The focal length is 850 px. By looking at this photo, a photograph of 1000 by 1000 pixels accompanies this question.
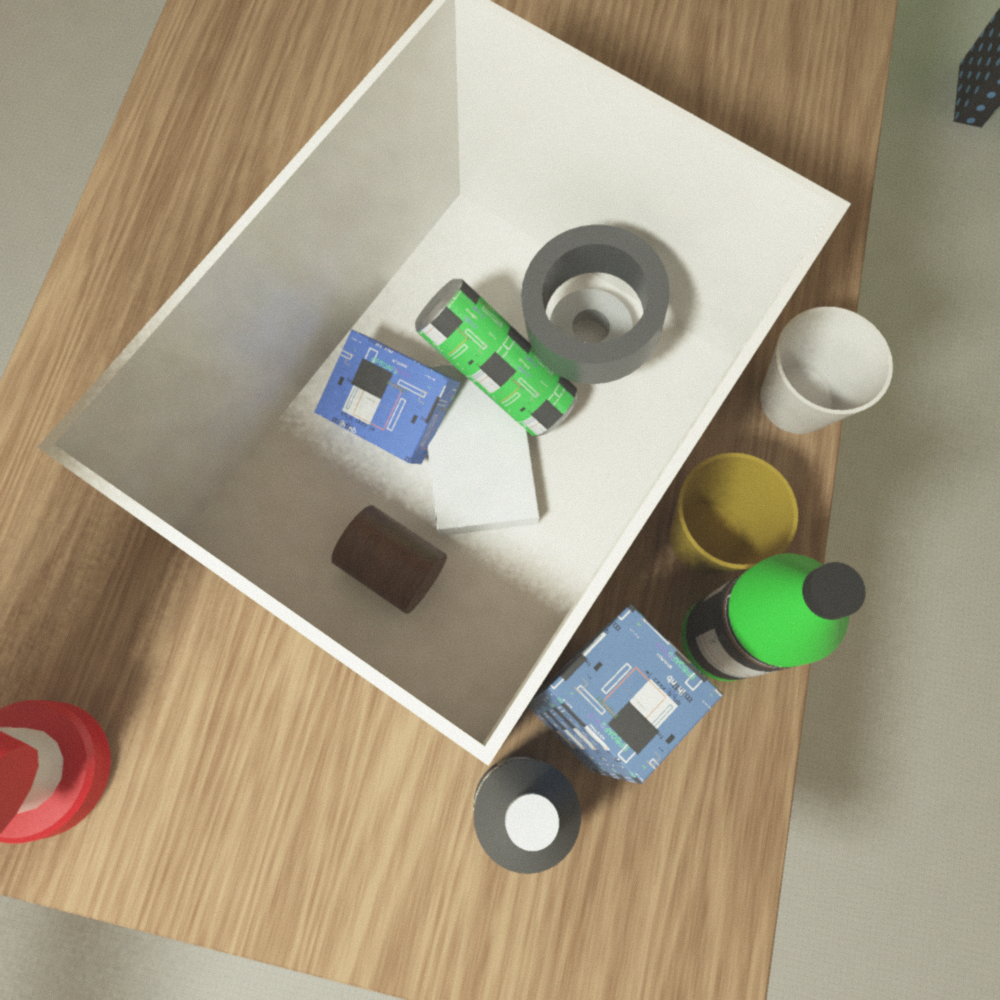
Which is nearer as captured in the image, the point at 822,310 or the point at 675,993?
the point at 675,993

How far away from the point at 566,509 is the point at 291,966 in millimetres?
390

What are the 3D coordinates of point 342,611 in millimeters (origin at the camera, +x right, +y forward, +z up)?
(-123, 663, -87)

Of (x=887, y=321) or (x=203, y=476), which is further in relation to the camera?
(x=887, y=321)

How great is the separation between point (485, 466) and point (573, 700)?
10.34 inches

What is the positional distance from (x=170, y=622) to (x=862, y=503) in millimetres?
1312

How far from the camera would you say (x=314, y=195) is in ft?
1.823

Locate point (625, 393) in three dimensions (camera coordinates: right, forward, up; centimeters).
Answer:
(10.7, 72.1, 9.1)

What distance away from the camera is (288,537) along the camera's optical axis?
0.678 meters

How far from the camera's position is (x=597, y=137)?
0.600 m

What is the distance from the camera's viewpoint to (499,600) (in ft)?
2.196

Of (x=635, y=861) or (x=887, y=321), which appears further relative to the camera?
(x=887, y=321)

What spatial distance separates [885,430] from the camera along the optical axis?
5.320ft

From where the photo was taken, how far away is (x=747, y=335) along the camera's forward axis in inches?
27.29

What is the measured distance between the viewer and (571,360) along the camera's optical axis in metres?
0.605

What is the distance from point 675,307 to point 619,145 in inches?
6.52

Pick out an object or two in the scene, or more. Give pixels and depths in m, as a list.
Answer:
- bottle [772, 617]: 0.500 m

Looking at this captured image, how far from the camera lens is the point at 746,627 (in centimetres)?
51.8
